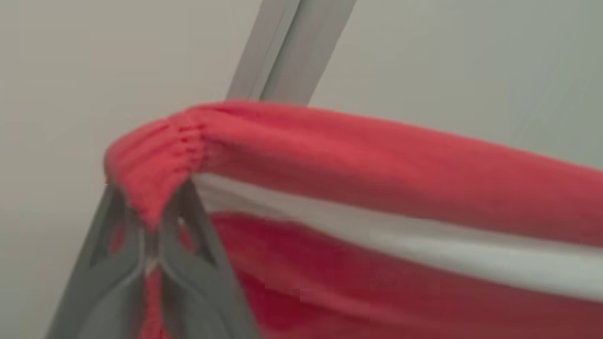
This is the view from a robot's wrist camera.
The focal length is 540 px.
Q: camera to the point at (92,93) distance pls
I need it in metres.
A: 0.336 metres
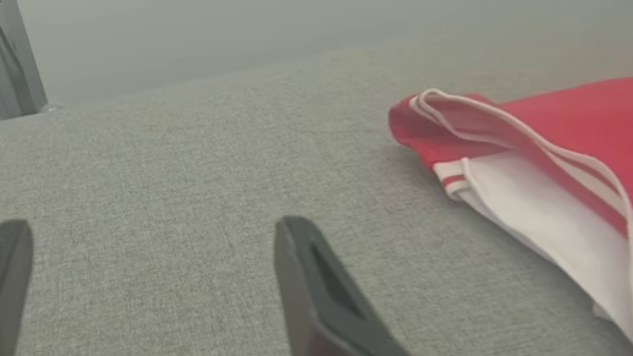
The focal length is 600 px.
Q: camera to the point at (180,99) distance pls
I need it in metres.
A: 0.404 metres
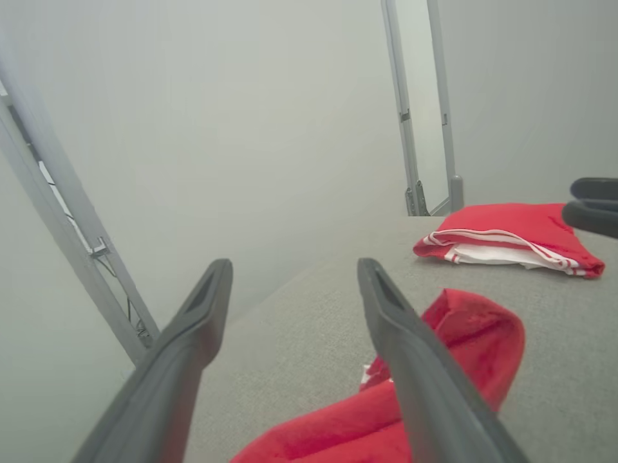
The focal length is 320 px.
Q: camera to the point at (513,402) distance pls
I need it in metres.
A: 0.231 metres
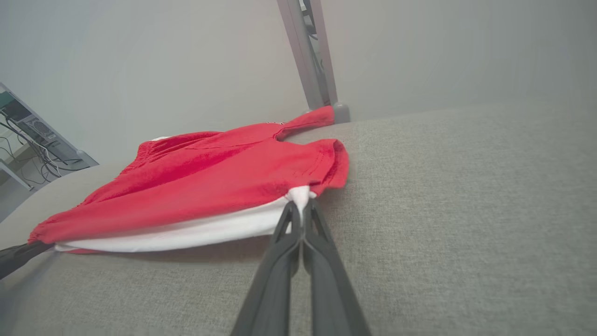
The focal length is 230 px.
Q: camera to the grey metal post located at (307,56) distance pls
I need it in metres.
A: 0.479 metres
